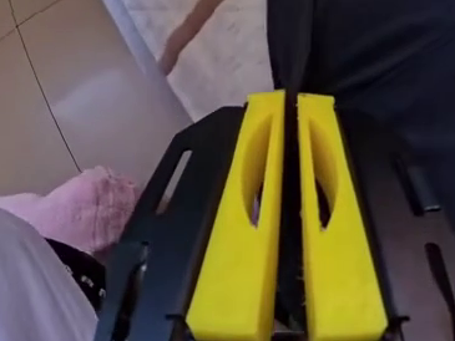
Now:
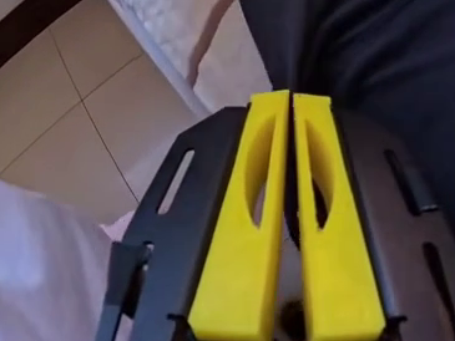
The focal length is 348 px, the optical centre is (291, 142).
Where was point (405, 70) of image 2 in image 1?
[438, 125]
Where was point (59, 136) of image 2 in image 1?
out of view
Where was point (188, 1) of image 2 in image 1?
out of view
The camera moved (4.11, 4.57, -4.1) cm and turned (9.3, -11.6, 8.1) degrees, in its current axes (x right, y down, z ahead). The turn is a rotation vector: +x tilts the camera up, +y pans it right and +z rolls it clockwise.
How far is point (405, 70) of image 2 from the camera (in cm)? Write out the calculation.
Same point in image 1: (438, 125)
Lens distortion: too large to triangulate
Depth by eye ≈ 19.0 cm
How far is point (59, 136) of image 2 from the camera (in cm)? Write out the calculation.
Same point in image 1: out of view, so can't triangulate
Depth by eye ≈ 90.1 cm
